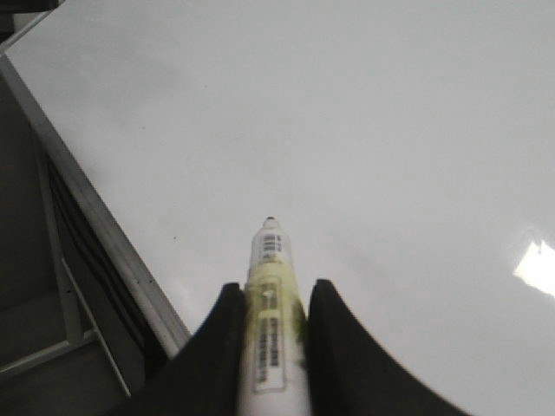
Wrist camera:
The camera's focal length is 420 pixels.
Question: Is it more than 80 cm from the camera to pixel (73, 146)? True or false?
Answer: false

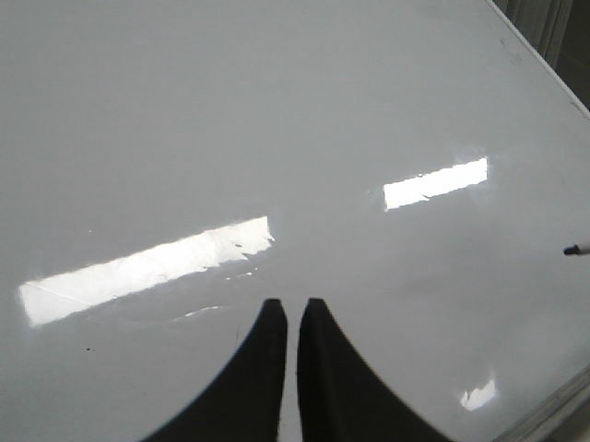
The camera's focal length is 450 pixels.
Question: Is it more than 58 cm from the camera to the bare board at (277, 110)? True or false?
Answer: false

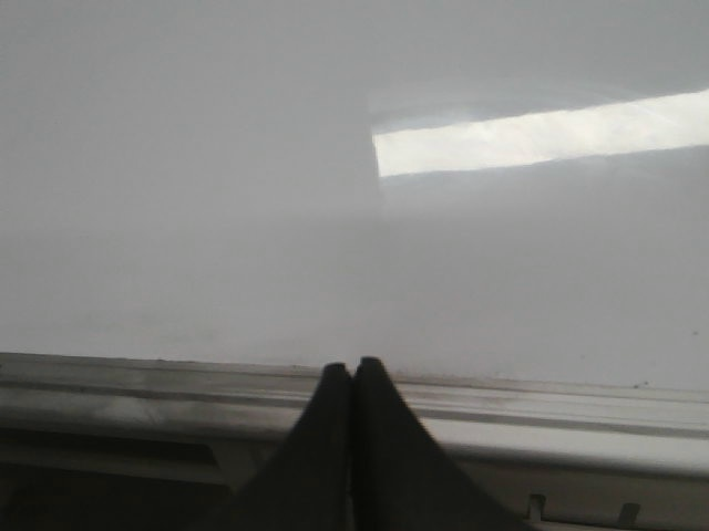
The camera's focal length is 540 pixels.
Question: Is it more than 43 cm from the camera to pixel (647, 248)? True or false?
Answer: false

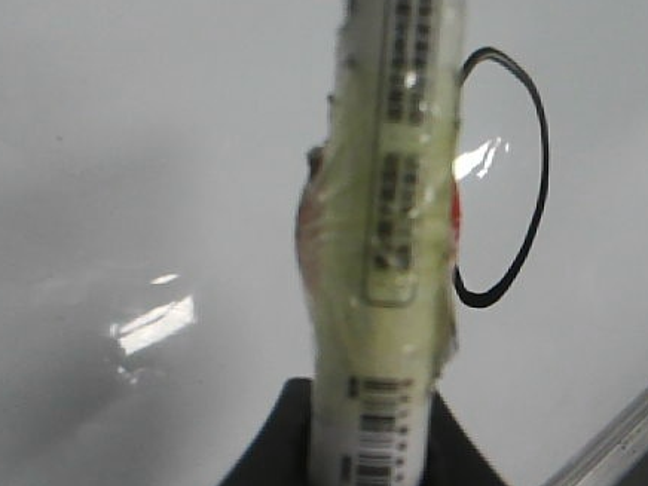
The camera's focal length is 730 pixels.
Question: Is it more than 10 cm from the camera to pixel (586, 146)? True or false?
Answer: true

